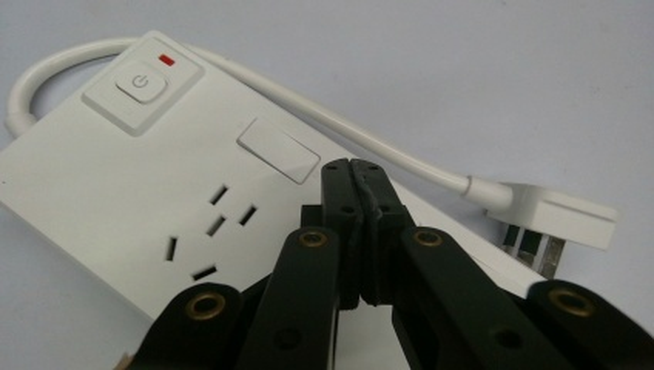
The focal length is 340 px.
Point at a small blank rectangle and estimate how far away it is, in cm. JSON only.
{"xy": [278, 150], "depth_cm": 12.5}
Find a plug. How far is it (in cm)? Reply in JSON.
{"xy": [557, 219], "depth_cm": 12.1}
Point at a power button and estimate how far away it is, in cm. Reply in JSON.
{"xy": [141, 84], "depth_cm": 12.5}
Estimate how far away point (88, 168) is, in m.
0.114
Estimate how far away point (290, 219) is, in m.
0.117
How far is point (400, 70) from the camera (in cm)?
17.7
